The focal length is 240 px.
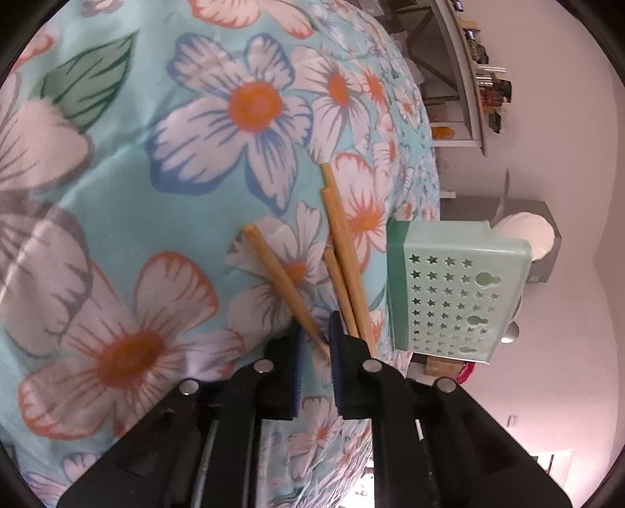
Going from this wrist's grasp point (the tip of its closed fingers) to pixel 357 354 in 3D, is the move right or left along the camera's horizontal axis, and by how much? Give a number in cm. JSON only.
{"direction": "right", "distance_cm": 1.8}

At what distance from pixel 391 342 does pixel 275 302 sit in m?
0.228

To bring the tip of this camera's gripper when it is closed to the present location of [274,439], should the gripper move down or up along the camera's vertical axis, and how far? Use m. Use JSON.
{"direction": "down", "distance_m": 0.050}

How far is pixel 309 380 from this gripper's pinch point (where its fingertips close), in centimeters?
3.1

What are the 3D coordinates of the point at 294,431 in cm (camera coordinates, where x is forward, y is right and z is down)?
(10.5, -1.0, 8.9)

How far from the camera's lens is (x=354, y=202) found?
121 millimetres

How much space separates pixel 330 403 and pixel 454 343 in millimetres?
186

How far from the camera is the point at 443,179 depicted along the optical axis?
6.533ft

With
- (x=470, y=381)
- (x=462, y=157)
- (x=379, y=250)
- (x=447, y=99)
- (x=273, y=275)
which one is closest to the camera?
(x=273, y=275)

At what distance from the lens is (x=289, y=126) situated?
0.076 metres

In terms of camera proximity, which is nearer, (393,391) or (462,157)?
(393,391)

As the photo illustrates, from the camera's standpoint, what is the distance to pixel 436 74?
116.0cm

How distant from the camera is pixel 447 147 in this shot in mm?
1751

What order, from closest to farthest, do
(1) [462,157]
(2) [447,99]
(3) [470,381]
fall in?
(2) [447,99] < (3) [470,381] < (1) [462,157]

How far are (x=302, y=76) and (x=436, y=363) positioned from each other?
179.1 cm

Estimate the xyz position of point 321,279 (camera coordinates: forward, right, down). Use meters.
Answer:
(0.109, 0.004, 0.007)

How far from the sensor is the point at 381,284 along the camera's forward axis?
16.3 cm

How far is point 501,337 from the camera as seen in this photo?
192 mm

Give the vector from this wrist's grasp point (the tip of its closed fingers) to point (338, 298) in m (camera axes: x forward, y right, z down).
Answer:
(-0.005, 0.014, -0.016)

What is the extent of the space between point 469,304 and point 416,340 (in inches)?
3.82

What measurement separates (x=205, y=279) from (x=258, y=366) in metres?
0.035

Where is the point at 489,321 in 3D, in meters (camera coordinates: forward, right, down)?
(0.191, 0.180, 0.059)

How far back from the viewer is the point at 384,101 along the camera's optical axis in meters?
0.147

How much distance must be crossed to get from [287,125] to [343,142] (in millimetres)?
39

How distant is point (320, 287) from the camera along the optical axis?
4.29 inches
